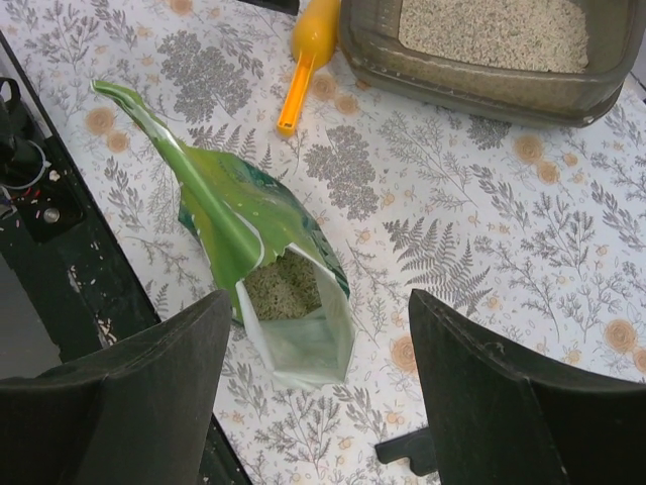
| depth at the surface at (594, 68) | 51 cm. |
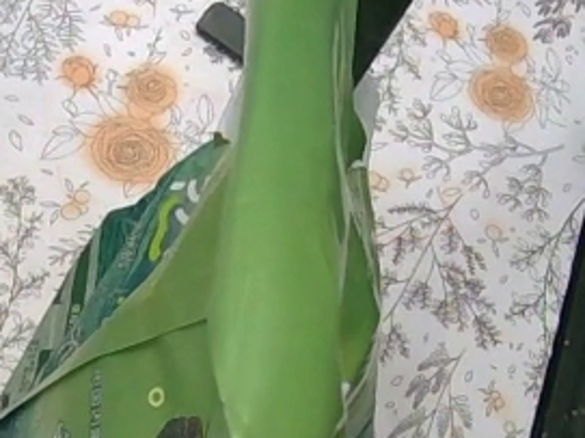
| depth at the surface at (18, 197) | 41 cm. |
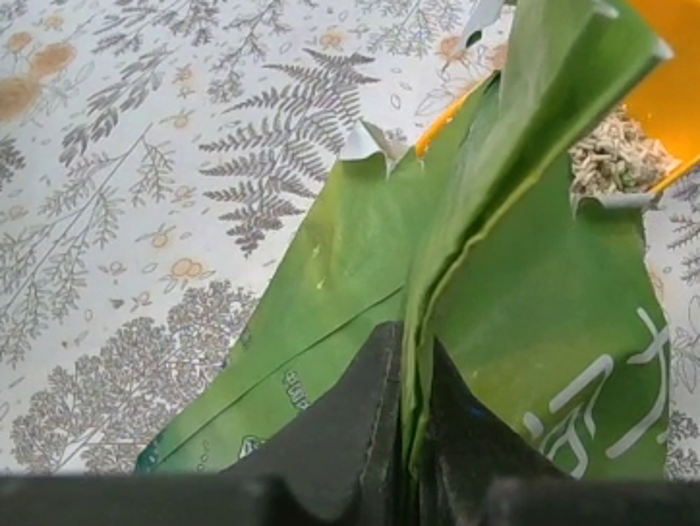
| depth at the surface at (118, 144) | 47 cm. |
